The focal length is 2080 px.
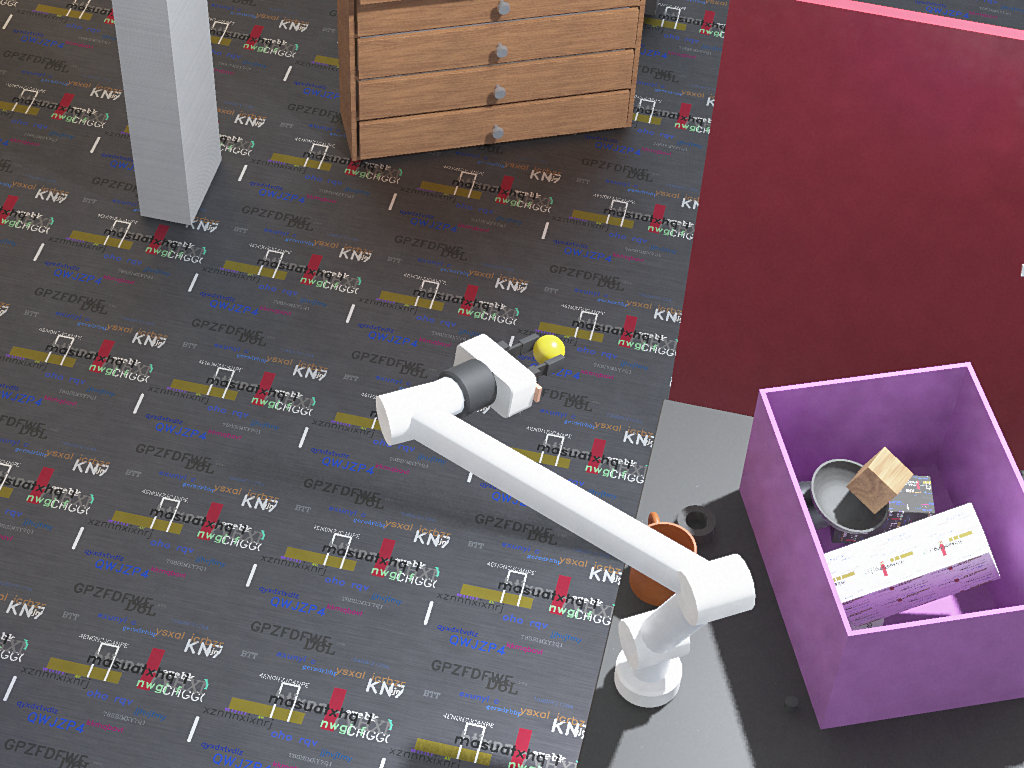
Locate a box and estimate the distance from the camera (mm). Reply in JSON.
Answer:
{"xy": [912, 565], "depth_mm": 2611}

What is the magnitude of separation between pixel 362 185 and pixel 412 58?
1.050 ft

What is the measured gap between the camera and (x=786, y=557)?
9.072 feet

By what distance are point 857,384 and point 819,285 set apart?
1.541 ft

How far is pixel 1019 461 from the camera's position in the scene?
3462 mm

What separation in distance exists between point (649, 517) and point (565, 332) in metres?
1.471

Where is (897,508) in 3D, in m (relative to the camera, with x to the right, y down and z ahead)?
(0.528, 0.171, 2.846)

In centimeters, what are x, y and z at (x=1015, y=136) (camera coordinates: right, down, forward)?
(71.6, -35.2, 295.1)

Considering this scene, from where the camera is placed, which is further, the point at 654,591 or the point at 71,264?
the point at 71,264

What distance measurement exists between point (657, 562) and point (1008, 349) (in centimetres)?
108.8

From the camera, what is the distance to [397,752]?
11.947 feet

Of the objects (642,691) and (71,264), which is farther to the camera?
(71,264)

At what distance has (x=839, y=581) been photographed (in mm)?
2633

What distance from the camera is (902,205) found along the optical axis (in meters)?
3.096

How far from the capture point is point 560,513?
98.15 inches

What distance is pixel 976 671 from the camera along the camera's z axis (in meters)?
2.674

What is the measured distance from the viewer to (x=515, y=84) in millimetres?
4518

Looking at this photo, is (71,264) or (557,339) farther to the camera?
(71,264)
